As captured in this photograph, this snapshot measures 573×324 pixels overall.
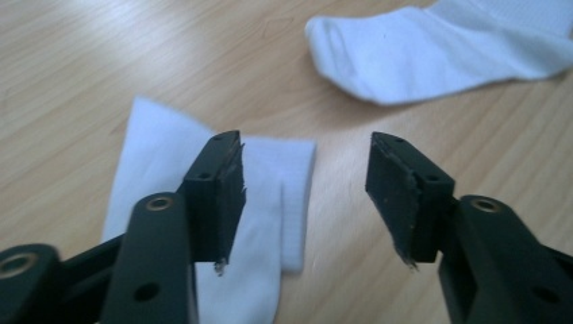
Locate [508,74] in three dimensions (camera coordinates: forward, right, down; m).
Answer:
(0.194, 0.148, -0.058)

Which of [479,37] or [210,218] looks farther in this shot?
[479,37]

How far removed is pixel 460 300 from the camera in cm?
6.6

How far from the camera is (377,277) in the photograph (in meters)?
0.14

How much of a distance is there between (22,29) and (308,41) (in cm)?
23.2

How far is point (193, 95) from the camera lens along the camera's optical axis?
0.20m

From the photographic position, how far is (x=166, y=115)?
6.31 inches

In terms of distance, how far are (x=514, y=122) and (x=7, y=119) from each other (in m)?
0.33

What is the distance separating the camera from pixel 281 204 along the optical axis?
0.15 metres

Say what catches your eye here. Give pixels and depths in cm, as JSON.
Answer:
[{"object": "folded sock", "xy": [156, 155], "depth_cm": 14.8}]

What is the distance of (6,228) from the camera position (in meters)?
0.16

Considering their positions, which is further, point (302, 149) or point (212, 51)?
point (212, 51)

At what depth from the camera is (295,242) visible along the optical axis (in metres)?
0.14

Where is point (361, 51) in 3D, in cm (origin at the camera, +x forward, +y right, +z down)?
(21.0, 5.4, -7.9)

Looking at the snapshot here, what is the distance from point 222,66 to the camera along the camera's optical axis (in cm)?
20.9

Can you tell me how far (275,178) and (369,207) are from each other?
0.05 m

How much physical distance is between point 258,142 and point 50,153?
13.1cm

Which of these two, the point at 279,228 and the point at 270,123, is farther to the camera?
the point at 270,123
